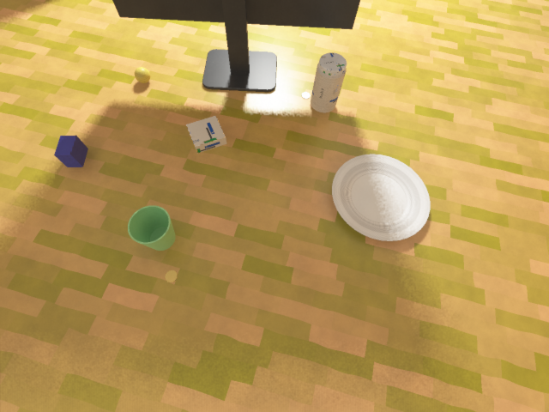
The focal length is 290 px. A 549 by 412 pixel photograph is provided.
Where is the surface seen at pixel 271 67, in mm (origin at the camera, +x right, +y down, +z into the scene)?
(-9, -427, 895)

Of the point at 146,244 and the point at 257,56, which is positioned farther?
the point at 257,56

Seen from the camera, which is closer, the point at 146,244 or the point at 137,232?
the point at 146,244

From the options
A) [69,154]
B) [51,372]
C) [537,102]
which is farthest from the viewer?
[537,102]

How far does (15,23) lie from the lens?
959 millimetres

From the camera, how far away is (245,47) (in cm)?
79.2

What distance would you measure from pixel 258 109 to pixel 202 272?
0.481 m

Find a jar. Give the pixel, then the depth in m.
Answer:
[328, 81], 0.732 m

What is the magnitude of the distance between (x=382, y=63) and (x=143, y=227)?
0.864 metres

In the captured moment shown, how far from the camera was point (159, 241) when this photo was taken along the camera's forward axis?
0.573 m

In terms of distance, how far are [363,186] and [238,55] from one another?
50.1cm

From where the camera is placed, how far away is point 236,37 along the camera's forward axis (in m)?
0.767

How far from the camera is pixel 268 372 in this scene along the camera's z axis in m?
0.547

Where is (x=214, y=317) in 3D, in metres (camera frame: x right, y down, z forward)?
(-0.122, 0.224, 0.586)

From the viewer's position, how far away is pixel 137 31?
3.159 feet

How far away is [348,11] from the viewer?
72.5 cm

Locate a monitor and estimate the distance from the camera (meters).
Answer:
[238,32], 0.754 meters

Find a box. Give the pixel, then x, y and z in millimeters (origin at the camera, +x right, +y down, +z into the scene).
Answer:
(207,134), at (-174, -185, 751)

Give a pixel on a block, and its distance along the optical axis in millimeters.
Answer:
[71, 151], 684 millimeters

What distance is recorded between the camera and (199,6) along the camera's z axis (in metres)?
0.725

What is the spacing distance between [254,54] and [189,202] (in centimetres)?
54.0
